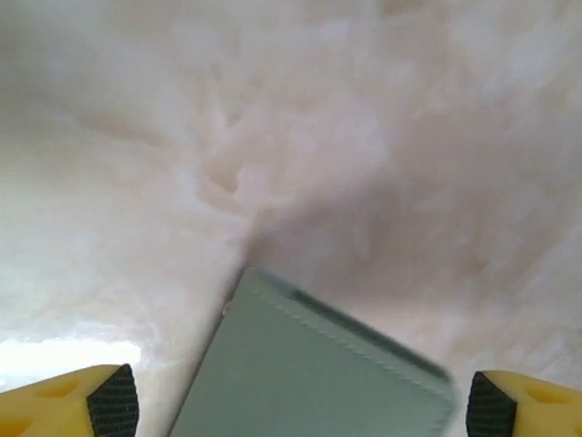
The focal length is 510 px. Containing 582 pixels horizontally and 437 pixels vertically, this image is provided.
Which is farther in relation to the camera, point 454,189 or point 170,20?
point 454,189

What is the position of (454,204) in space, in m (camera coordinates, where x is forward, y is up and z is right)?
(0.222, 0.006, 0.071)

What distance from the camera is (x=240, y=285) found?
166 millimetres

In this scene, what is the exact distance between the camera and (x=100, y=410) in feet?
0.264

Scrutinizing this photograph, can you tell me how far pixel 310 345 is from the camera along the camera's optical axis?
153 mm

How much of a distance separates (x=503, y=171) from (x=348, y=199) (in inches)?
3.60

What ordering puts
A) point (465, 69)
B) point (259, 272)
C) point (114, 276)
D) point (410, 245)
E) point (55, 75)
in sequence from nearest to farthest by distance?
point (55, 75) < point (114, 276) < point (259, 272) < point (465, 69) < point (410, 245)

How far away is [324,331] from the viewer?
5.94 inches

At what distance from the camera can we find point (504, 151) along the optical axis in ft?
0.747

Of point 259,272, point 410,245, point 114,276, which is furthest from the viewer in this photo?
point 410,245

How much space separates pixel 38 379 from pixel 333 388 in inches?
3.36

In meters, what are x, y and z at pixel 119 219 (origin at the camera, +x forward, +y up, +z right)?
(0.143, 0.000, -0.048)

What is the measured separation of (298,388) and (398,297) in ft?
0.281

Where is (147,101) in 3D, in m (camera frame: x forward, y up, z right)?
(0.134, 0.031, -0.038)

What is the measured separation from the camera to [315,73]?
0.159m

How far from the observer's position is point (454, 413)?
0.143 m

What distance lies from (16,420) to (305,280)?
0.416ft

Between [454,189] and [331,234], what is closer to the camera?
[331,234]

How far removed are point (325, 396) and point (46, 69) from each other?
0.115 metres

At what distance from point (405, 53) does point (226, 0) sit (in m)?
0.070

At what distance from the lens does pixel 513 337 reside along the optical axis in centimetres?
30.2

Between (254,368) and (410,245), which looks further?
(410,245)

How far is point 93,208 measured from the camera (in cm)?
13.7
